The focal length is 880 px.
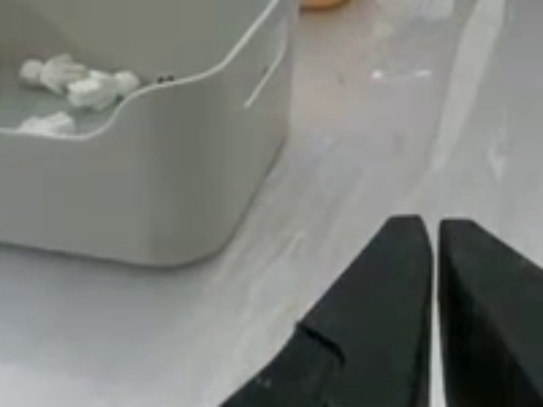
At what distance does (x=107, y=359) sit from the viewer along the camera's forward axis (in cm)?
30.1

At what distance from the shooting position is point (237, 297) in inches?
12.68

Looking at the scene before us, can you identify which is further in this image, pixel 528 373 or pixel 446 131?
pixel 446 131

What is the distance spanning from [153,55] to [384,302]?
36.0cm

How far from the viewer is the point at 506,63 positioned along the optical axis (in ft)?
1.507

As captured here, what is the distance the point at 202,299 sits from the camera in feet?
1.055

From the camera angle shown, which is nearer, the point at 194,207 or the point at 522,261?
the point at 522,261

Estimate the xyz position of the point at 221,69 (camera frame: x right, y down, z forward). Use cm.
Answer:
(-1.6, -4.5, 29.2)

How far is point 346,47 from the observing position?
482 mm

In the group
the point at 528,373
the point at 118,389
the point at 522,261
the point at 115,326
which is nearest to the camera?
the point at 528,373

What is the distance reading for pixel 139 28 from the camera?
42.1 centimetres

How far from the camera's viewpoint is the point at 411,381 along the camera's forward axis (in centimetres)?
6.7

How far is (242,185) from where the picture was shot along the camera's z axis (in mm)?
349

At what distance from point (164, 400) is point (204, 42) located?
18.7 centimetres

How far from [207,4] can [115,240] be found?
13.2cm

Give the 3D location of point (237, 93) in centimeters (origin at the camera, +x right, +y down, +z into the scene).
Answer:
(-1.2, -4.0, 31.5)

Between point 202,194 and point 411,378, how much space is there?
0.255 m

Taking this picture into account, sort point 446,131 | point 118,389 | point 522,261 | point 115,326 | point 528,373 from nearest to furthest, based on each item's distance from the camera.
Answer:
1. point 528,373
2. point 522,261
3. point 118,389
4. point 115,326
5. point 446,131

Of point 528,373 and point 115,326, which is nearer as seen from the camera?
point 528,373

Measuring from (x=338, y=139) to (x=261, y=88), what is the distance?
70 millimetres

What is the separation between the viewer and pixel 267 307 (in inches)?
12.49

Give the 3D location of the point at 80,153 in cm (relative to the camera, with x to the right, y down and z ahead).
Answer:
(-6.4, -1.8, 30.5)

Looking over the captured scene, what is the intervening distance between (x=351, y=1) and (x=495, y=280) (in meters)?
0.468
